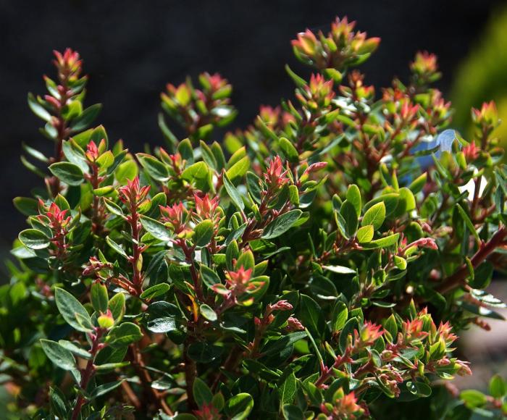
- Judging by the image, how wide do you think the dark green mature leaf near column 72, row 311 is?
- 0.9 centimetres.
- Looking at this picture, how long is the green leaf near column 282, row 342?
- 2.1 centimetres.
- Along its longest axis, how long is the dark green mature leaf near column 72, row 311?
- 2.2 centimetres.
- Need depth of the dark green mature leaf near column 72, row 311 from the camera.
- 40.3 centimetres.
